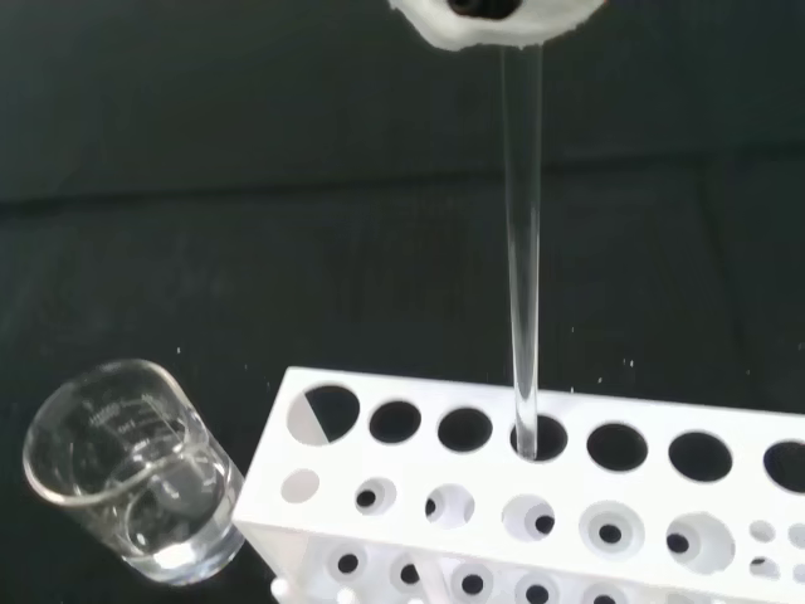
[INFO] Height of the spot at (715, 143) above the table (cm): 0.0
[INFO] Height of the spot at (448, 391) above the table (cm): 8.8
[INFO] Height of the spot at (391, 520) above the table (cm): 8.8
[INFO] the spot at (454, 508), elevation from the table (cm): 7.2
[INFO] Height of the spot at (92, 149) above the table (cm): 0.0
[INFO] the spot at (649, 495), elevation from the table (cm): 8.8
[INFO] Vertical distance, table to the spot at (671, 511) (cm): 8.7
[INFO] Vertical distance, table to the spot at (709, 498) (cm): 8.7
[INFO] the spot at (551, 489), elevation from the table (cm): 8.8
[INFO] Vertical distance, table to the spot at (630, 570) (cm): 8.6
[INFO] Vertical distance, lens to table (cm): 35.4
